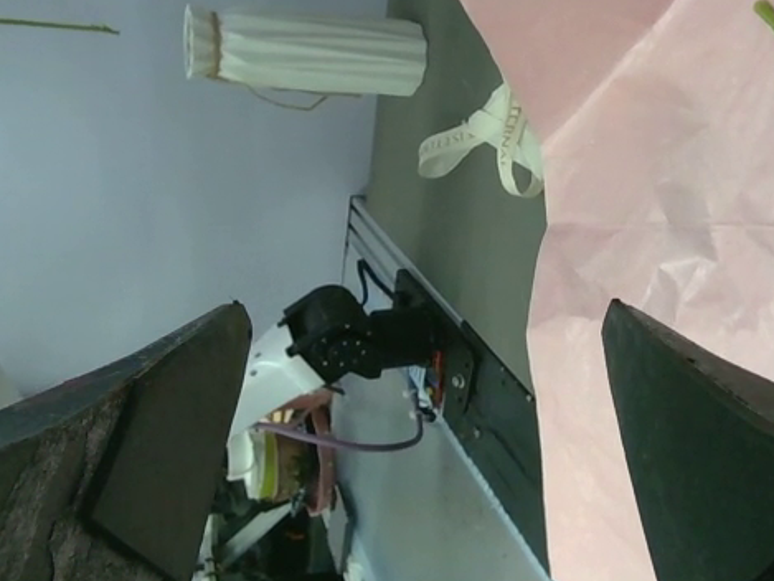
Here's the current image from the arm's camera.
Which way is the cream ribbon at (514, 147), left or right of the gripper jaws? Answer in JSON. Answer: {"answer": "right"}
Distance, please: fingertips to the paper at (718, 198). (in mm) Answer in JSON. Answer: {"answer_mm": 260}
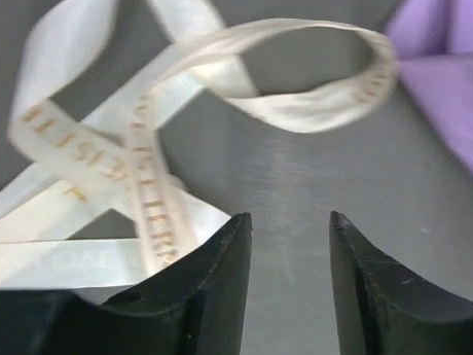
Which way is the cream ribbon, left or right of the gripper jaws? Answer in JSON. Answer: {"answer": "left"}
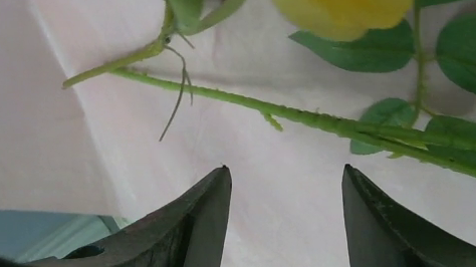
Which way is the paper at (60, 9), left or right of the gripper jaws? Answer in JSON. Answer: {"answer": "left"}
